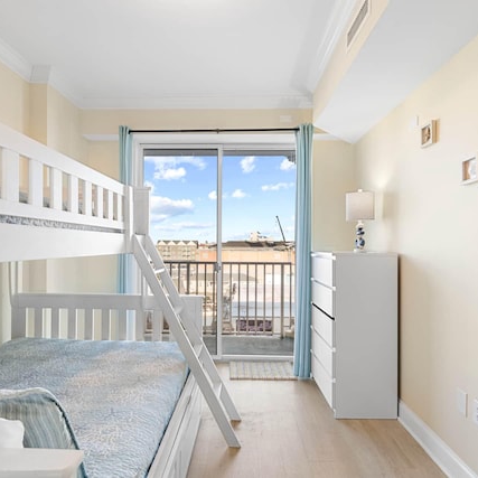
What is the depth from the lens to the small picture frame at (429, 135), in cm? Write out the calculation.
Edges: (430, 120), (431, 145)
True span across the view ≈ 14.6 cm
Apparent span = √((431 − 430)² + (145 − 120)²) = 25 px
Focal length ≈ 400 px
Depth = focal length × true span / apparent span = 400 × 14.6 / 25 = 233.6 cm
